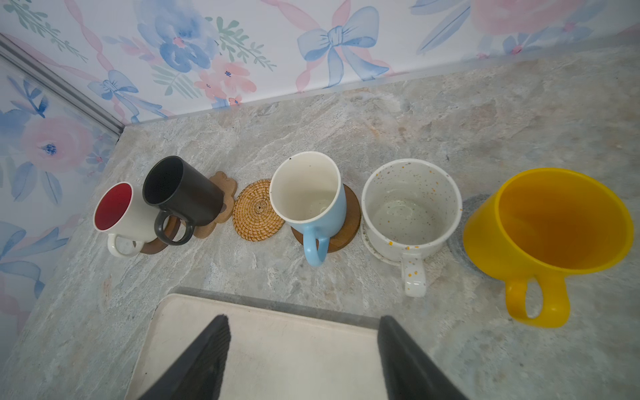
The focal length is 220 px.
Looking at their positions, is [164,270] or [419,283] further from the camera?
[164,270]

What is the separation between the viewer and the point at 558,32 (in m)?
0.350

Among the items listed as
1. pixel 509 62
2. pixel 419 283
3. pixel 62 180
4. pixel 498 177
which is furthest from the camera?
pixel 62 180

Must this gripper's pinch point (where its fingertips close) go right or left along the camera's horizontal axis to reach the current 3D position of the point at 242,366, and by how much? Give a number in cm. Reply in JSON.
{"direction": "left", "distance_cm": 7.8}

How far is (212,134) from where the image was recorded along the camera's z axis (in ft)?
1.685

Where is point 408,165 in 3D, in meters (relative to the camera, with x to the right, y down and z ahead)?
(0.113, -0.035, 0.240)

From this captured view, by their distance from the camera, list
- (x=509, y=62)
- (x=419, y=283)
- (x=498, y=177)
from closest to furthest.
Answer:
(x=419, y=283) → (x=498, y=177) → (x=509, y=62)

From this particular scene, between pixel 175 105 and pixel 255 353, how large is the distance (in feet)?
1.912

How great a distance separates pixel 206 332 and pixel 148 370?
1.244 feet

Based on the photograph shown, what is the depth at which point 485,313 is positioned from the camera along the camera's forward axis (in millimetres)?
247

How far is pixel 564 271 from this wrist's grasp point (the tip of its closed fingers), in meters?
0.204

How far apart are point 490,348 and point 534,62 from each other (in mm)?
389

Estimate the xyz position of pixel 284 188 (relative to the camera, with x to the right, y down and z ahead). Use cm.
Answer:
(-2.3, -1.3, 27.9)

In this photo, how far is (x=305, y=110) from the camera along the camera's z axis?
453mm

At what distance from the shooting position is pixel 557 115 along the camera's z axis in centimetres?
30.2

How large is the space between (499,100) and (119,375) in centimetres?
70.7

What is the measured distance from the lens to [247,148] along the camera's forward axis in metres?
0.462

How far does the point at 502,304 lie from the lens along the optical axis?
9.68 inches

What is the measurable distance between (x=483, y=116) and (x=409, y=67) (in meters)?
0.163

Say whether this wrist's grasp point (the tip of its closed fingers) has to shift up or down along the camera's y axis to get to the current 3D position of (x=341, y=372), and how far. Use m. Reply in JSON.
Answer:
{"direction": "down", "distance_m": 0.139}

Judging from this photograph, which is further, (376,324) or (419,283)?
(376,324)

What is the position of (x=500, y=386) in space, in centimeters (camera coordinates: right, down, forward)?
(19.7, 17.3, 22.3)

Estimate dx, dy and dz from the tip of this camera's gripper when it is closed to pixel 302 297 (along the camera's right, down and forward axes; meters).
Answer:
(0.001, 0.078, 0.220)

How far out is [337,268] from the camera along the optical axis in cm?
31.5

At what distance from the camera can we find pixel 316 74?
462 mm

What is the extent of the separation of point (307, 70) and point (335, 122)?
0.426 feet
